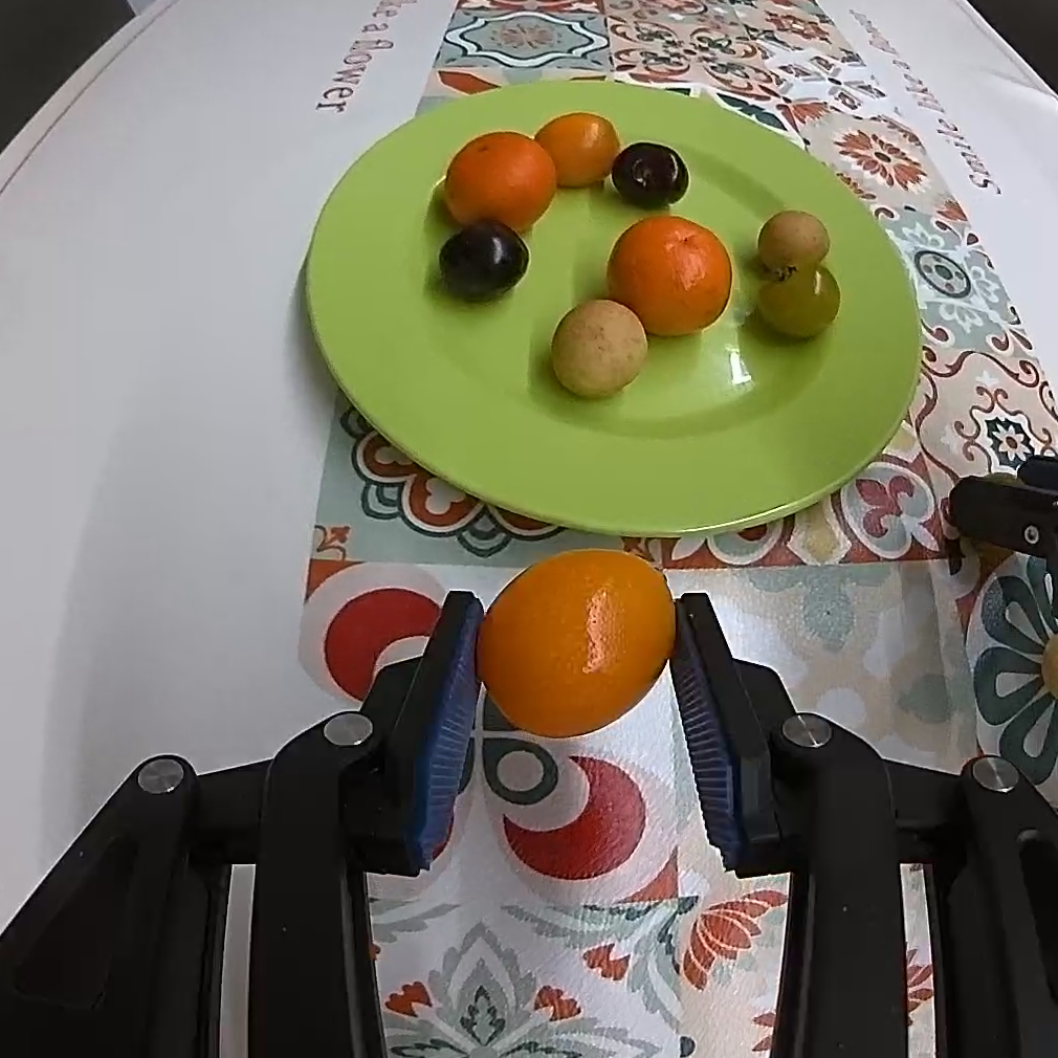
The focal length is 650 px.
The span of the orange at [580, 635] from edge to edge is 3.7 cm.
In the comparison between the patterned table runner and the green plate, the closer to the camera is the patterned table runner.
